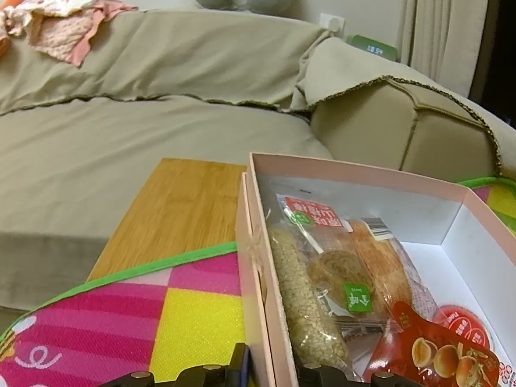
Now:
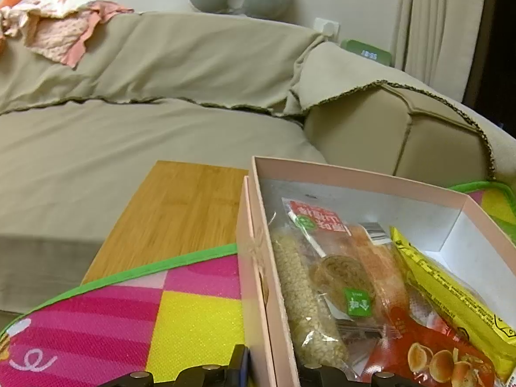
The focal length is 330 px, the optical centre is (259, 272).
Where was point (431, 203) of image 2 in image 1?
[436, 199]
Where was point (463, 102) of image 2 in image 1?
[469, 97]
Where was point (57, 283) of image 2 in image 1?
[64, 281]
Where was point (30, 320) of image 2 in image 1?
[35, 317]
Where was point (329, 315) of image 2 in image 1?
[329, 312]
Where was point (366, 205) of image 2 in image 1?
[370, 201]
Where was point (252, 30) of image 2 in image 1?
[256, 26]
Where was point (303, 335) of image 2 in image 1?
[302, 333]
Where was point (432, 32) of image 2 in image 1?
[437, 27]
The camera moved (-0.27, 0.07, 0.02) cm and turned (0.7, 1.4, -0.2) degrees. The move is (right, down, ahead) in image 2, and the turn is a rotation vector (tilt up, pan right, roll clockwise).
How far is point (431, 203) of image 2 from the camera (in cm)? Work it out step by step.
Same point in image 1: (436, 199)
Lens distortion: too large to triangulate
Depth ~ 23.3 cm
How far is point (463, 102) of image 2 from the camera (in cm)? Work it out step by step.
Same point in image 1: (469, 97)
Lens distortion: too large to triangulate
Depth ~ 58.3 cm
